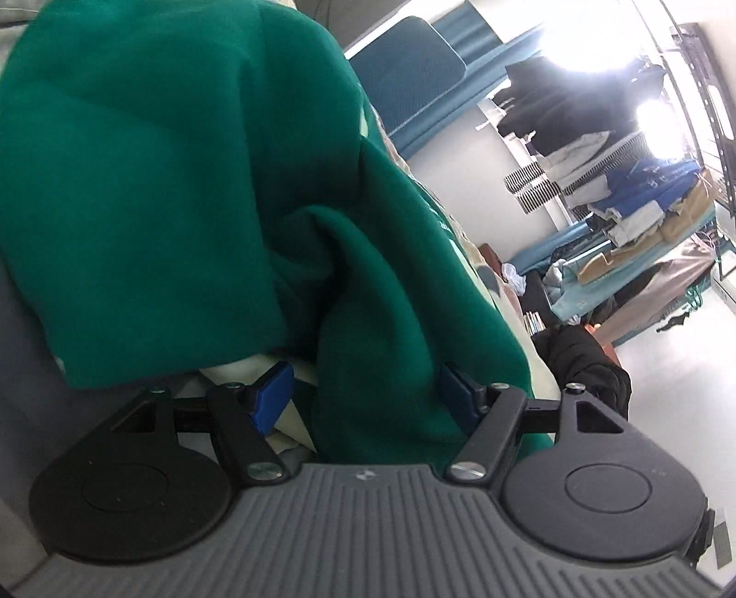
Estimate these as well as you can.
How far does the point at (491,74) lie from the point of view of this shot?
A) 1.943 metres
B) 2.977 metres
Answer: A) 1.943 metres
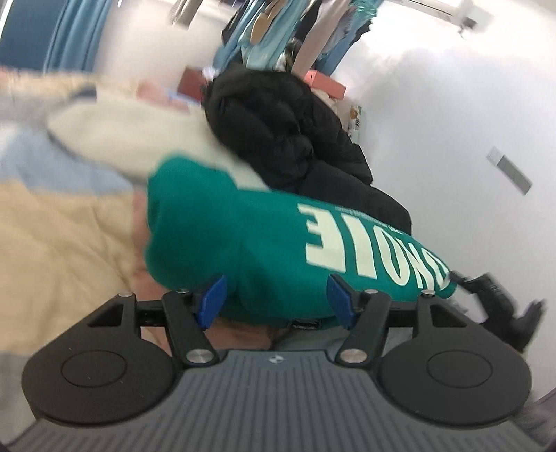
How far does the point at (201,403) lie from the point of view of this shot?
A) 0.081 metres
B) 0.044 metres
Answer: B) 0.044 metres
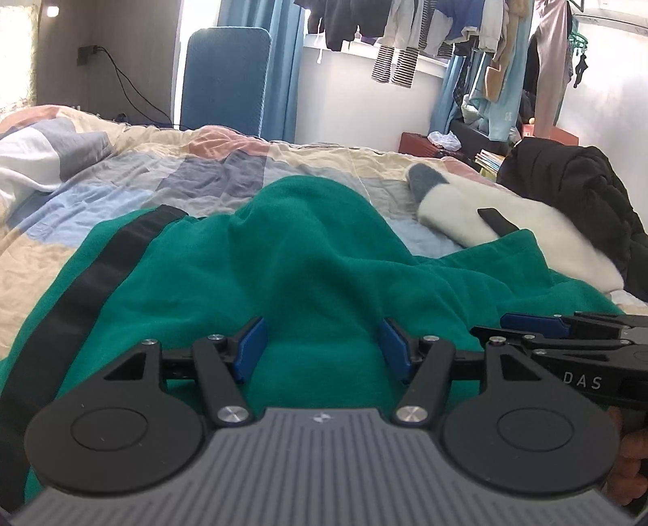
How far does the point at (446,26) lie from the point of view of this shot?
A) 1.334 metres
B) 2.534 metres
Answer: A) 1.334 metres
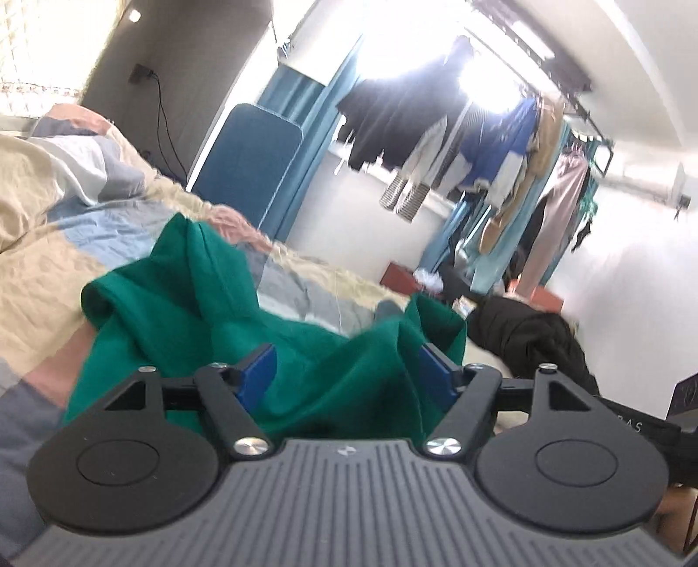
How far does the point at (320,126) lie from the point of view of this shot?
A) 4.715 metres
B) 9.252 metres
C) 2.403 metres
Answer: C) 2.403 metres
